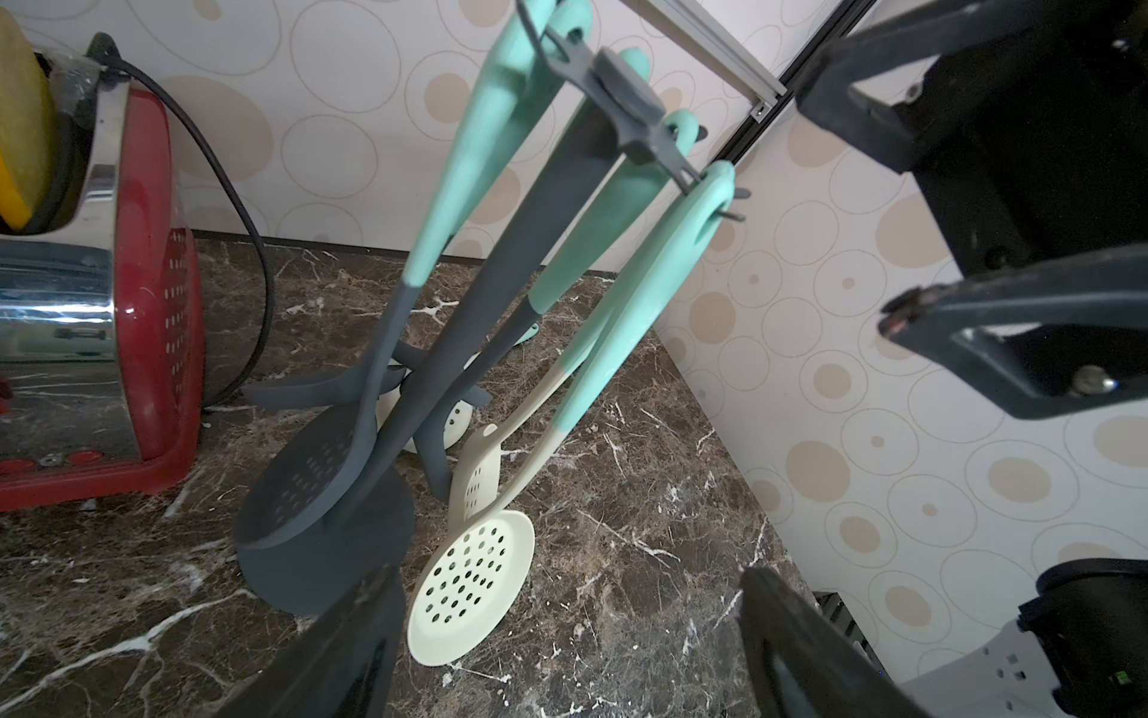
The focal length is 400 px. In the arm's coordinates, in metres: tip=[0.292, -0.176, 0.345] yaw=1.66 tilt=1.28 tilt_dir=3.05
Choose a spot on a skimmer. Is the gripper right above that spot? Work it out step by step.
Skimmer: at (473, 578)
Going straight down, the gripper lands at: (339, 709)
Offset right in the image ≈ 0.050 m
Offset up in the image ≈ 0.065 m
Image right, in the arm's axes = (cos(yaw), sin(yaw)) = (cos(1.66), sin(1.66)) = (-0.089, 0.996)
Image up, in the arm's axes = (-sin(yaw), cos(yaw)) = (-0.996, -0.089)
Move = offset right × image right + offset up × image up = 0.050 × (-0.089, 0.996) + 0.065 × (-0.996, -0.089) = (-0.069, 0.044) m
New position = tip + move = (0.292, -0.176) + (-0.069, 0.044) = (0.223, -0.132) m
Distance to move = √((-0.069)² + 0.044²) = 0.082 m
Lined up (within 0.02 m)? 0.082 ≥ 0.02, so no
